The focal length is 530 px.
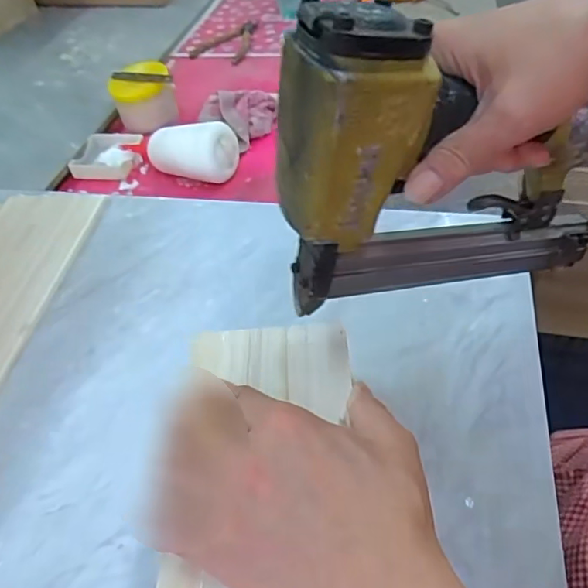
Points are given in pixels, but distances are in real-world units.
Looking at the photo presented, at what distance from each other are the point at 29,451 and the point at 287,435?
0.23 m

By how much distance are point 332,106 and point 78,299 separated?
0.34 metres

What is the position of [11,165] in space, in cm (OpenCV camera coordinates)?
(-35.0, -16.0, 66.3)

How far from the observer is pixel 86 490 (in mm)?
350

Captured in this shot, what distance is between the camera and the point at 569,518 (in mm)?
337

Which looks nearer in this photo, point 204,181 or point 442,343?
point 442,343

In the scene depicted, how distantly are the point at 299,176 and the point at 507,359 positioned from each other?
232mm

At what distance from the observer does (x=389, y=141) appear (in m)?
0.24

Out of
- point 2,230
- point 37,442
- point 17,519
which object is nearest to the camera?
point 17,519

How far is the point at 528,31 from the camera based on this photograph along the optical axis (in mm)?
239

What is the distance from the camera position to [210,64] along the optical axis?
0.84 m

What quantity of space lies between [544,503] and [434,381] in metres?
0.10

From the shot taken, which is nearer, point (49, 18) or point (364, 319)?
point (364, 319)

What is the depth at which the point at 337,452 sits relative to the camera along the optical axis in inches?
9.31

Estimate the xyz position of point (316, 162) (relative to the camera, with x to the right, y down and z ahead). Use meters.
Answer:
(0.010, -0.058, 0.237)

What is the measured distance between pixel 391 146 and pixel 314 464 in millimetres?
144

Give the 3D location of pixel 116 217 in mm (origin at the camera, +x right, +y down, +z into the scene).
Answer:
(-184, -79, 554)

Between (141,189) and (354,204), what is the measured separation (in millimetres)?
435

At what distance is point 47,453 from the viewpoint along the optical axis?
373mm

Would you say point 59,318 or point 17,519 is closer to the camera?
point 17,519

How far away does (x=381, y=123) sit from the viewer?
229mm

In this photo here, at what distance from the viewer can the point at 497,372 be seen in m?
0.38

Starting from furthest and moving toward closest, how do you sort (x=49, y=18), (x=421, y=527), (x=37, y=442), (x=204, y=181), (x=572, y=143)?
(x=49, y=18)
(x=204, y=181)
(x=37, y=442)
(x=572, y=143)
(x=421, y=527)
